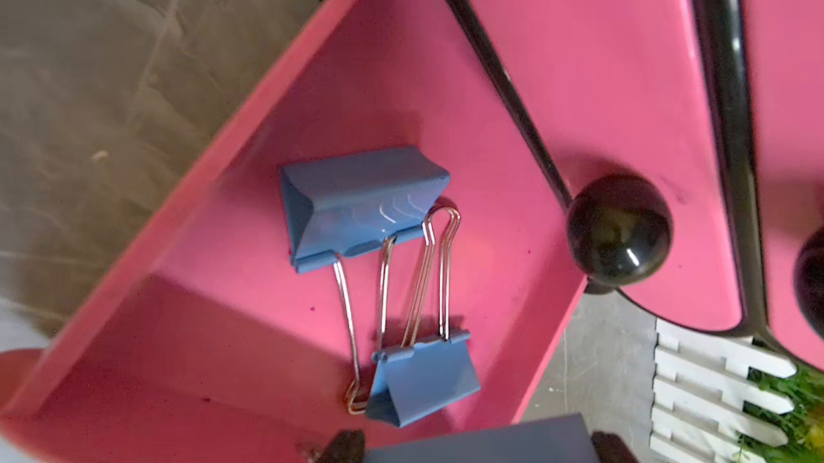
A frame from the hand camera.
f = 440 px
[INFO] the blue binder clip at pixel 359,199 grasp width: 3.3cm.
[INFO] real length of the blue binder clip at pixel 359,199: 5.2cm.
